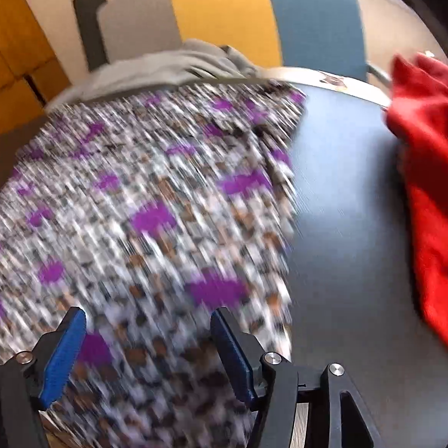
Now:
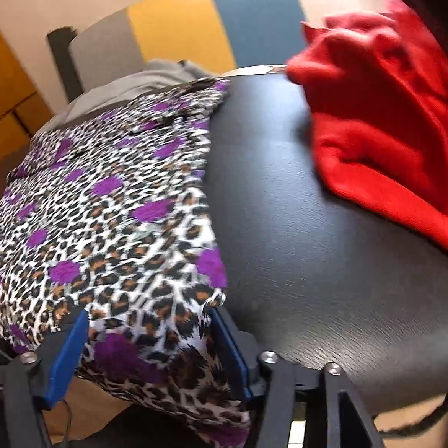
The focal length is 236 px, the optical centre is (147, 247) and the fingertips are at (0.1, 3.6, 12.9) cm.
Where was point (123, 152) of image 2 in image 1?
[176, 164]
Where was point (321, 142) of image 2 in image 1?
[428, 247]
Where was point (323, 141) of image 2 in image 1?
[430, 247]
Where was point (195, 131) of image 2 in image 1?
[279, 164]
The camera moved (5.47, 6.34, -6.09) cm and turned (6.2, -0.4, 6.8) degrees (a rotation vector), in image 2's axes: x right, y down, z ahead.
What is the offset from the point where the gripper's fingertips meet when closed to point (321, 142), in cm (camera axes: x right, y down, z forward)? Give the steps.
Same point in image 1: (428, 247)
Lens distortion: too large to triangulate
Depth ~ 14.4 cm
Right of the camera ~ 14.7 cm
Down from the camera ~ -8.9 cm
Offset = (right, down, depth) - fingertips = (14.7, -8.9, 14.4) - (0.1, 3.6, 12.9) = (14.6, -12.5, 1.5) cm
Between the fingers? no
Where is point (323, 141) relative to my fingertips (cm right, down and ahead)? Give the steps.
Same point in image 1: (430, 247)
Lens distortion: too large to triangulate
Depth ~ 14.2 cm
Right of the camera ~ 14.8 cm
Down from the camera ~ -9.0 cm
Offset = (right, down, depth) - fingertips = (14.8, -9.0, 14.2) - (0.1, 3.6, 12.9) = (14.7, -12.6, 1.3) cm
Between the fingers? no
